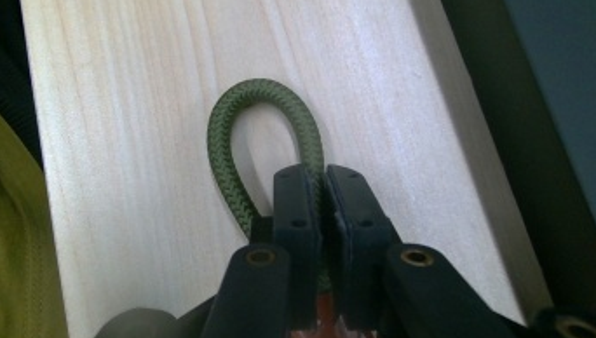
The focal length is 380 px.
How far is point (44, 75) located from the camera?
0.124m

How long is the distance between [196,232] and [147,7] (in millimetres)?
77

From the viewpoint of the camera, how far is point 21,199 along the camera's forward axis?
18.3 cm

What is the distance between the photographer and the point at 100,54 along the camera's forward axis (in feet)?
0.407

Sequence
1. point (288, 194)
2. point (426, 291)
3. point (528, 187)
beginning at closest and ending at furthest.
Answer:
point (426, 291) < point (288, 194) < point (528, 187)

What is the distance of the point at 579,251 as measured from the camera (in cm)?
9.3

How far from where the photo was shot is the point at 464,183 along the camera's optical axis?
4.40 inches

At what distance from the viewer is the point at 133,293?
0.112 metres

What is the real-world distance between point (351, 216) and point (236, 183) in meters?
0.040

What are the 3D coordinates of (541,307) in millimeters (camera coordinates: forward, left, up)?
(106, -67, -38)

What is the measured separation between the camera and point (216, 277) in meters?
0.112

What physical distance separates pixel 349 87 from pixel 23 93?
0.186m

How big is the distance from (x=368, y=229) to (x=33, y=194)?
186 mm

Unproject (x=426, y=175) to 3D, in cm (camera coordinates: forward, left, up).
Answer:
(11.3, -3.7, -0.2)

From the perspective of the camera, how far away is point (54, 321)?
17.0cm

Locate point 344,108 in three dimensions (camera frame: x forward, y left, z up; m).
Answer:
(0.117, -0.014, 0.018)

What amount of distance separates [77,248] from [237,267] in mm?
76

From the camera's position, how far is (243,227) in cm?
9.9

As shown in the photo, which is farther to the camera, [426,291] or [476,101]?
[476,101]

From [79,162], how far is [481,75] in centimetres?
12.6

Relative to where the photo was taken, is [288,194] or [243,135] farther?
[243,135]

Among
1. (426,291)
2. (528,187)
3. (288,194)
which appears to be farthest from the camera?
(528,187)
